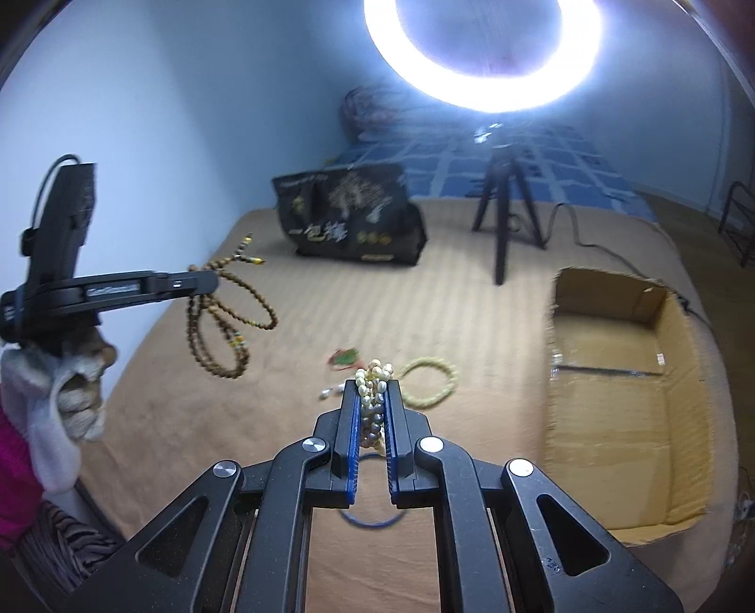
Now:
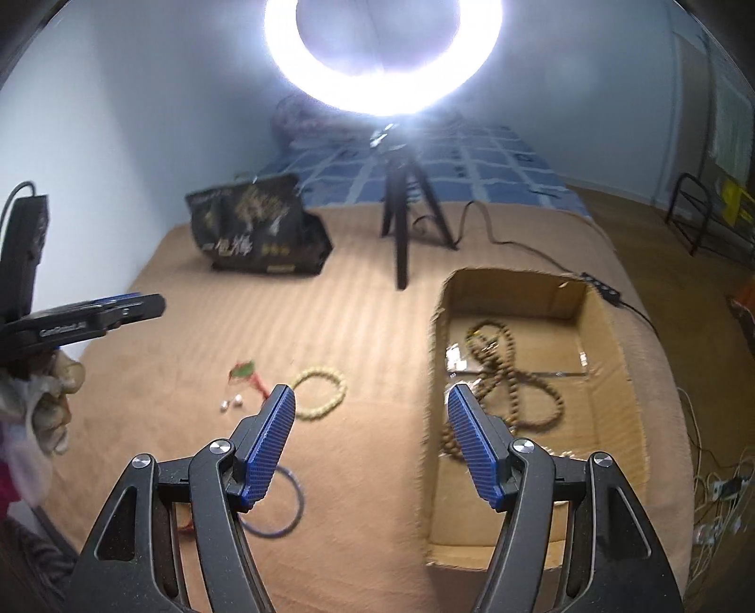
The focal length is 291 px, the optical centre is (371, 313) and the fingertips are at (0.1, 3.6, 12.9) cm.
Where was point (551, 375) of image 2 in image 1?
[635, 373]
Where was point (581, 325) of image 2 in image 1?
[659, 329]
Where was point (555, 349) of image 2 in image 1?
[637, 350]
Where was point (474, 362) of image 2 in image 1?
[573, 358]
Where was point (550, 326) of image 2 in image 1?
[633, 328]
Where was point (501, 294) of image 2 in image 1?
[595, 295]
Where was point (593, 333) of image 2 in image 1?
[670, 337]
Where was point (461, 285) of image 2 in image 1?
[563, 283]
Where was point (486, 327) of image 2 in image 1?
[582, 325]
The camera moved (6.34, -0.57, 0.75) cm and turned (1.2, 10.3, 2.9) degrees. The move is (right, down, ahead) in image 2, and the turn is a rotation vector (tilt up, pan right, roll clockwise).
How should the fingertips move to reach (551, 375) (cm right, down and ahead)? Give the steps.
Match in image 1: (635, 373)
Lens distortion: too large to triangulate
Depth ~ 24.7 cm
Right of the camera ~ 18.1 cm
Down from the camera ~ 6.2 cm
From the fingertips = (right, down, depth) - fingertips = (18.1, 6.2, 24.7) - (0.1, 3.6, 12.9) = (18.0, 2.6, 11.8) cm
Would closing now pinch that exact spot? no
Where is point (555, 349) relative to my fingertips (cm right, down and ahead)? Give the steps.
Match in image 1: (637, 350)
Lens distortion: too large to triangulate
Depth ~ 26.4 cm
Right of the camera ~ 19.6 cm
Down from the camera ~ 3.9 cm
From the fingertips = (right, down, depth) - fingertips = (19.6, 3.9, 26.4) - (0.1, 3.6, 12.9) = (19.5, 0.3, 13.5) cm
Would closing now pinch that exact spot? no
